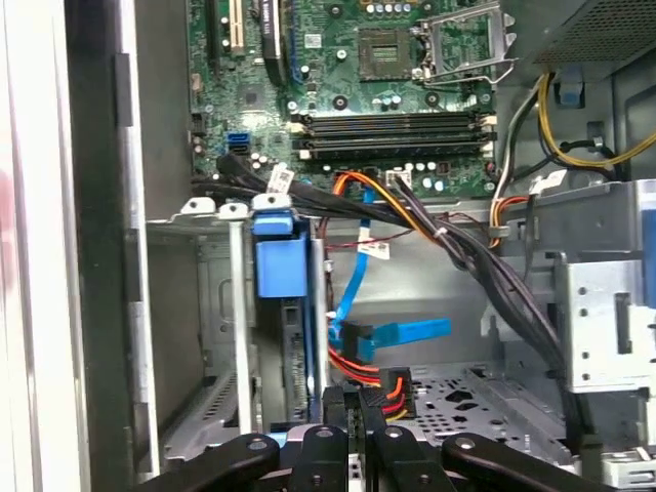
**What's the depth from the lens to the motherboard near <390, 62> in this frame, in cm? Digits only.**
32.6

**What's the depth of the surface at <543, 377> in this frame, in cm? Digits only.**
28.0

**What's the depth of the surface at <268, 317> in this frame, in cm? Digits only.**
19.2

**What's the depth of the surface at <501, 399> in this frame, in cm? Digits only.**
26.5

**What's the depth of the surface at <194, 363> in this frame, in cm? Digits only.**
30.2

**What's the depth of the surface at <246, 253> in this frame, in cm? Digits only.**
19.3

